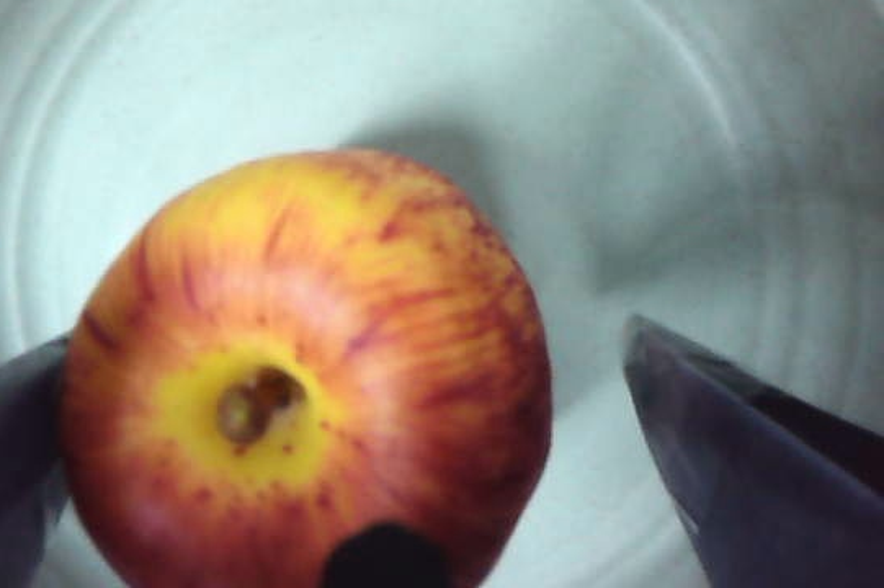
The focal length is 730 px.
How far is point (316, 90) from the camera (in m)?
0.150
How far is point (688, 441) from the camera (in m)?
0.112
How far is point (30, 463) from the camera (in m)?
0.102
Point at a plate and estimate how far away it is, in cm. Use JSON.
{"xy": [595, 8], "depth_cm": 14.2}
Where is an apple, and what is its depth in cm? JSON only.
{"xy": [308, 363], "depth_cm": 8.6}
